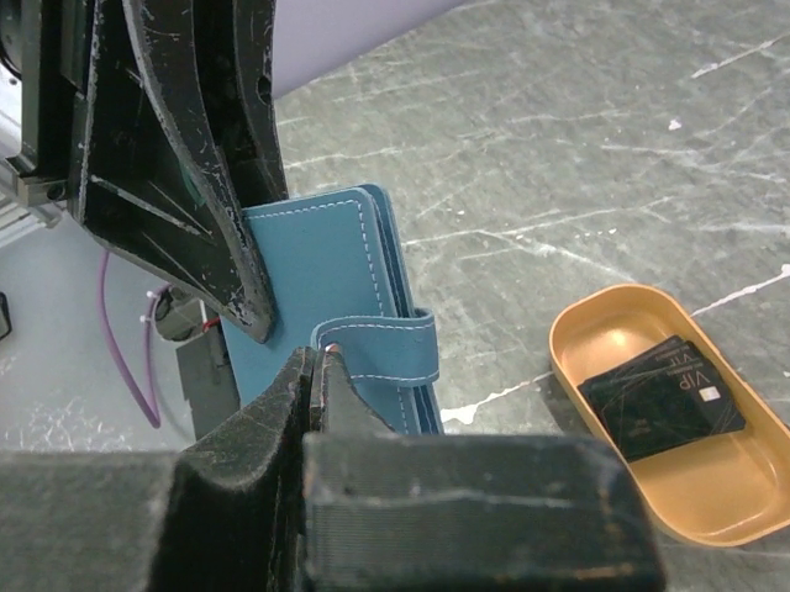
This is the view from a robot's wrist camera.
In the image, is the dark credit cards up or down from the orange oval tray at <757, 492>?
up
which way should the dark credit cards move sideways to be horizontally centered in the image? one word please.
left
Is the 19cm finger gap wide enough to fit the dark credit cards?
Yes
